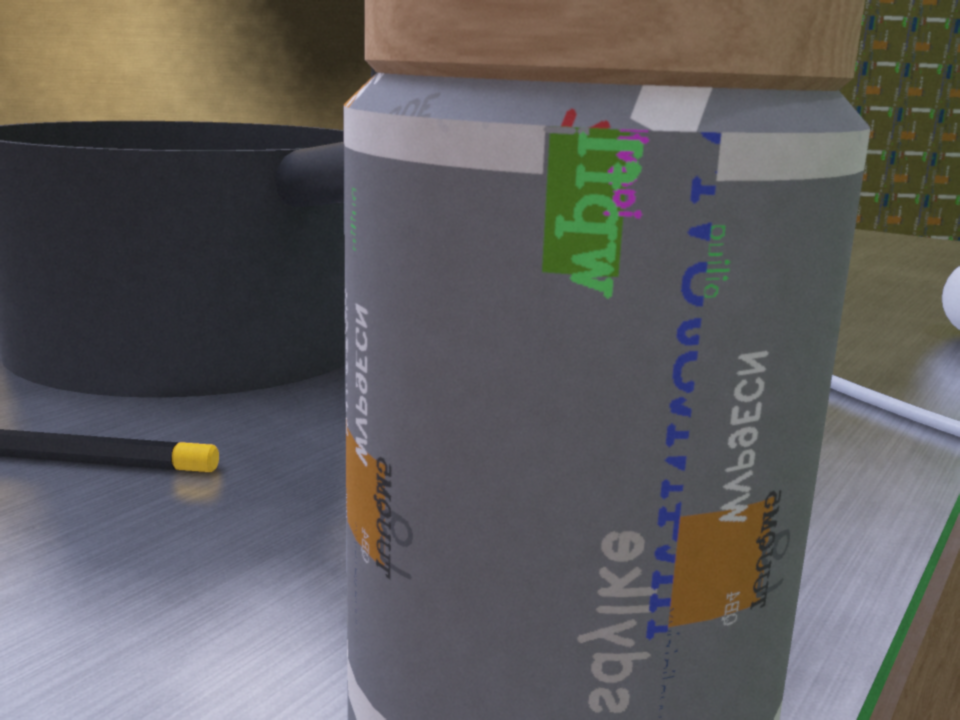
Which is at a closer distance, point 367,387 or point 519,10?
point 519,10

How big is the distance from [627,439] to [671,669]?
3.8cm

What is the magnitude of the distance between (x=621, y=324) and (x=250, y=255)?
268mm

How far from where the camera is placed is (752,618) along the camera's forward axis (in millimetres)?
145

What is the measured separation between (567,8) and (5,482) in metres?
0.251

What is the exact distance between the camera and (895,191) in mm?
4003

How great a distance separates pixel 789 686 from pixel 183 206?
0.260 metres

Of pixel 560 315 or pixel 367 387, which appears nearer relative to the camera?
pixel 560 315

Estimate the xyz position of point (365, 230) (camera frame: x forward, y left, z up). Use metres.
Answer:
(0.140, 0.017, 0.019)

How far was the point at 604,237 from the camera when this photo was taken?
0.392 ft

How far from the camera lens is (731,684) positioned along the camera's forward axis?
147 millimetres

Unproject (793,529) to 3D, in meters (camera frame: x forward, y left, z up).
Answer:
(0.148, -0.049, -0.026)

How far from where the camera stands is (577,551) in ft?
0.435

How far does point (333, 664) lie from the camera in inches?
8.34

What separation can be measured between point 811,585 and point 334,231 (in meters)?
0.234

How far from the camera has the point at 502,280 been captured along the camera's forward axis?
12.4 centimetres

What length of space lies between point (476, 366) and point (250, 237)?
0.255 meters

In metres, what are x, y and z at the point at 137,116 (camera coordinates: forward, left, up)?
(0.572, 0.206, 0.146)

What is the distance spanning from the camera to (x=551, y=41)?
0.117 meters

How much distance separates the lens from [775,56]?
0.120 metres
